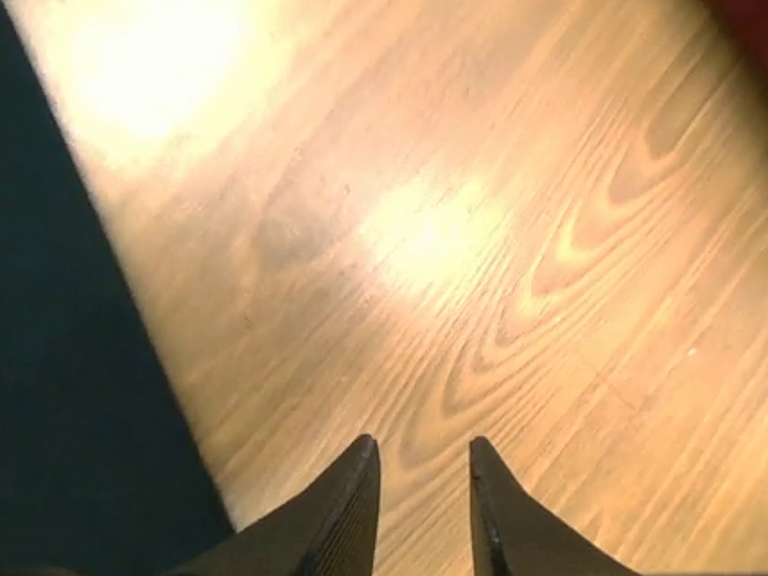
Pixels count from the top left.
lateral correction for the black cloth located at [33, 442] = left
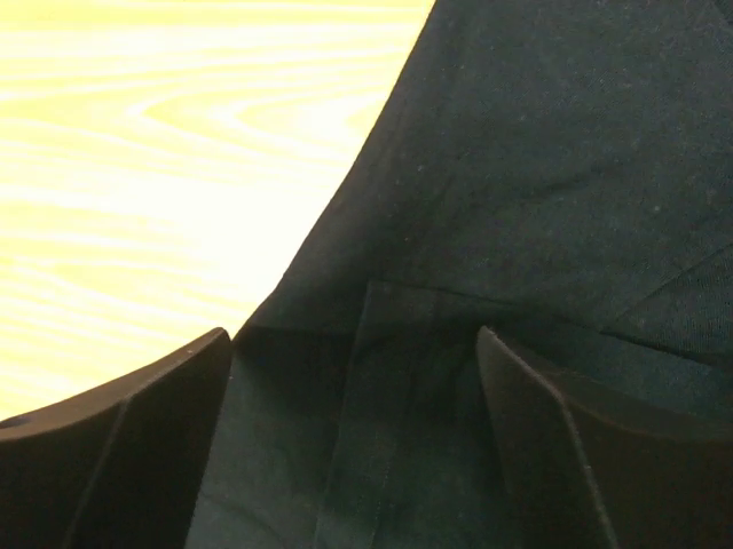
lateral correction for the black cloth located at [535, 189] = right
